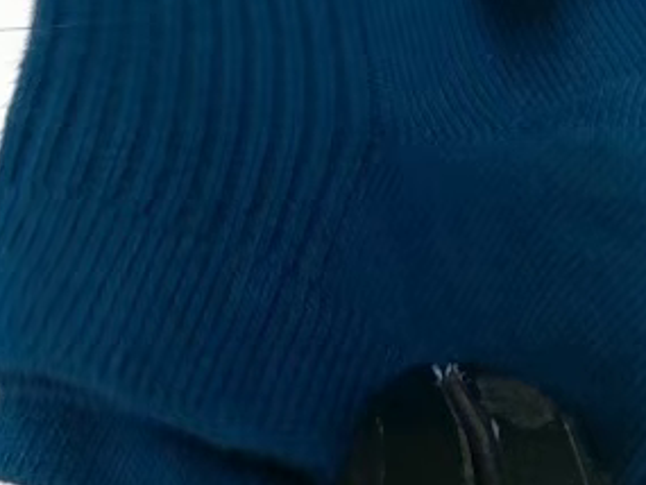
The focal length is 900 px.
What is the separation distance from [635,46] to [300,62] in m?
0.037

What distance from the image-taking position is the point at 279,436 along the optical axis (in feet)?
0.282

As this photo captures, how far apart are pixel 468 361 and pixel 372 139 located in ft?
0.088

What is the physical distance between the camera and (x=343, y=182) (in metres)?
0.097

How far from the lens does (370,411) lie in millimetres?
82

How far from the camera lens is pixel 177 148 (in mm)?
95

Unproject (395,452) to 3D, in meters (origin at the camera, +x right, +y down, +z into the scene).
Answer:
(0.006, 0.017, 0.073)

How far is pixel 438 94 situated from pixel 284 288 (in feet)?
0.094

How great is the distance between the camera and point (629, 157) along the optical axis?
9.0 cm

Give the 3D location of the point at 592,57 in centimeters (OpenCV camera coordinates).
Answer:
(3.0, -2.0, 9.9)

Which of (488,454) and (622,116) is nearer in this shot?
(488,454)

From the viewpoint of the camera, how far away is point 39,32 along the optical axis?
10.1 cm

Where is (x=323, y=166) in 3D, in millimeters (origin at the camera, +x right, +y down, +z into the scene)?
(0, -8, 97)

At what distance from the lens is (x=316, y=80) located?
10.1cm

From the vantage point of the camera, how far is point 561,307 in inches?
3.46

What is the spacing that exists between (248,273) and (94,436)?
2.2 centimetres

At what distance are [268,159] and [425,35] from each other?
2.4 cm

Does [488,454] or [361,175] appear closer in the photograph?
[488,454]

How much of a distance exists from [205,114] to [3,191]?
0.022 m

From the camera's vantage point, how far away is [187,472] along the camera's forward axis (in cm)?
8.6
